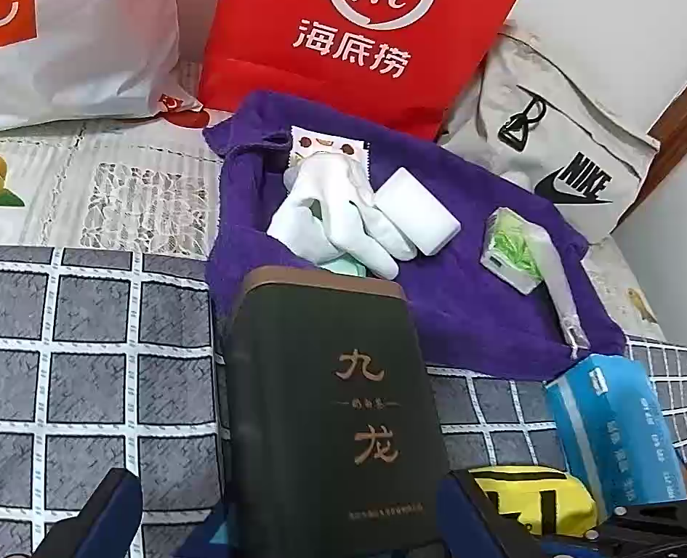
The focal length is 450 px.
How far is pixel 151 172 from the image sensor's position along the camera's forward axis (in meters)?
0.28

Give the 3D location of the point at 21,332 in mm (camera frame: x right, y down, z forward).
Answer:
(-148, 19, 167)

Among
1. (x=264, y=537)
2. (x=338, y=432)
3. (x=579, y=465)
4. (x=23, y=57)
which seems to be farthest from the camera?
(x=579, y=465)

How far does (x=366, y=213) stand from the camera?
0.27 m

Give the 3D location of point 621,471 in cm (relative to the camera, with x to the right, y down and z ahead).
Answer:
(19.0, 11.6, 23.4)

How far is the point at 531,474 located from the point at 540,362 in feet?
0.28

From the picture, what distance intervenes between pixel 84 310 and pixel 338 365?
12.4 cm

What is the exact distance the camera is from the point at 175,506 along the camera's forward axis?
6.27 inches

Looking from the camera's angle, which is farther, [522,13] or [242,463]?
[522,13]

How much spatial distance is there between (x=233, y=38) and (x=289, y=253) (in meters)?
0.22

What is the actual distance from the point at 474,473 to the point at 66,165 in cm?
32.2

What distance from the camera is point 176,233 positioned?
25.8cm

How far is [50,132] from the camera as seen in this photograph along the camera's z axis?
268 millimetres

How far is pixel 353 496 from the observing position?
13.8 centimetres

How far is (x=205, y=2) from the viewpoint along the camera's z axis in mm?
315

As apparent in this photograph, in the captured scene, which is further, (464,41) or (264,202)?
(464,41)

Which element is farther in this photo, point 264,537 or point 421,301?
point 421,301

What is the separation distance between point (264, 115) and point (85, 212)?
15.7 centimetres

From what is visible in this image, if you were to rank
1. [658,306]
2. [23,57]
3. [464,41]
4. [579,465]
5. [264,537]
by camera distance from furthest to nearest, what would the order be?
[658,306], [464,41], [579,465], [23,57], [264,537]

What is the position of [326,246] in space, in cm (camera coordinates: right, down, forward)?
(-1.0, -1.9, 25.7)

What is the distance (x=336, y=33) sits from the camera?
12.77 inches

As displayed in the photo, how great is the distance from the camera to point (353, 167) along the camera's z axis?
11.08 inches

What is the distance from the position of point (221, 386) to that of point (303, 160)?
14.0cm
